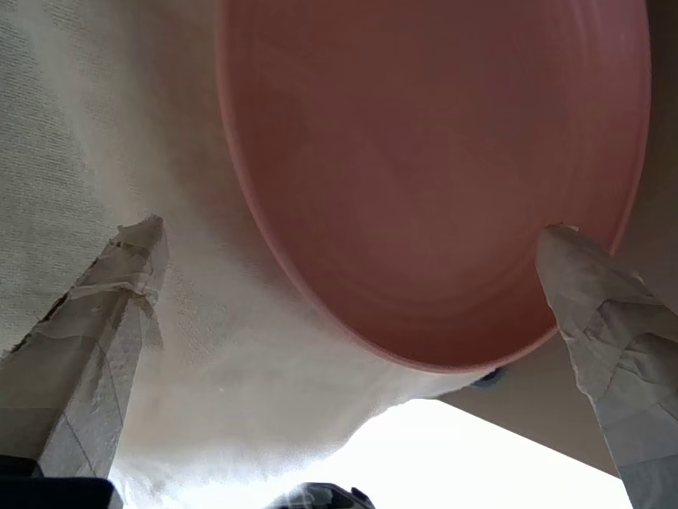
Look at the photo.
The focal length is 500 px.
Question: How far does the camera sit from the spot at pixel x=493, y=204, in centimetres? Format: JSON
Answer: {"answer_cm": 21.9}

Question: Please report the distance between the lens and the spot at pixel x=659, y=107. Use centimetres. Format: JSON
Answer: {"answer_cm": 26.0}

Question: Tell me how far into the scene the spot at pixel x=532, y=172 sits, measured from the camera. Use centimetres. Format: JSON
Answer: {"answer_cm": 23.2}

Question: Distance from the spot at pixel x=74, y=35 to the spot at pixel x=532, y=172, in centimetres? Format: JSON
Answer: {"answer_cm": 19.0}

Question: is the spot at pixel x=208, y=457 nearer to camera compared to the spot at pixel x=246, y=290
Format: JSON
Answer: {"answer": false}

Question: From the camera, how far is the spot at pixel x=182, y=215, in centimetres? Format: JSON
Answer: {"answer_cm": 13.7}

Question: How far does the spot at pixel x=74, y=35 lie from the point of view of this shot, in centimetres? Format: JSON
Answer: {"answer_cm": 11.9}

